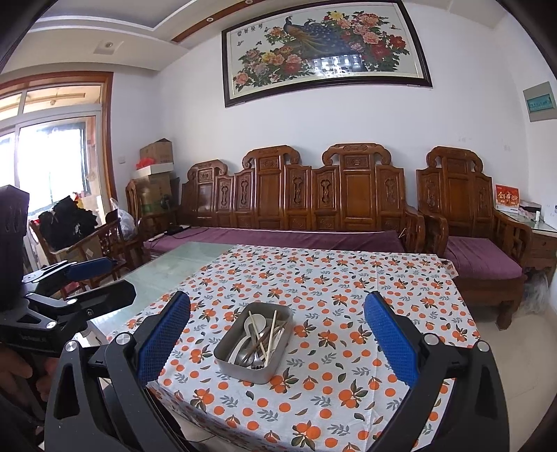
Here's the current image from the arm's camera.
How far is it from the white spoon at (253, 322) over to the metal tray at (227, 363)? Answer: ~16.3 cm
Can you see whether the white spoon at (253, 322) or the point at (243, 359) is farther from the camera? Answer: The white spoon at (253, 322)
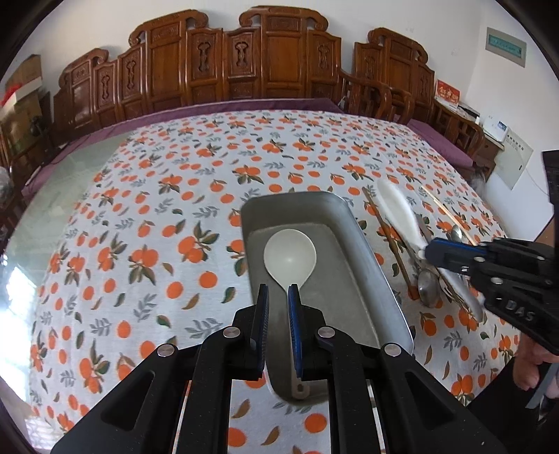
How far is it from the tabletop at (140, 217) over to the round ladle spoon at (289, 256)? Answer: ~24.0 cm
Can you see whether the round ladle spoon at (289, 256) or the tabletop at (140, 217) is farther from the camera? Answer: The tabletop
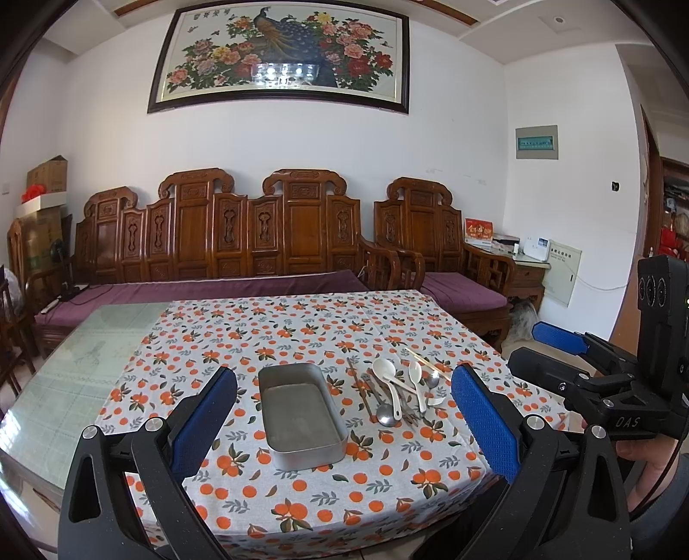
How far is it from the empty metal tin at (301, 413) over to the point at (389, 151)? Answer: ~171.7 cm
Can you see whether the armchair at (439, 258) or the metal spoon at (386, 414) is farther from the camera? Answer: The armchair
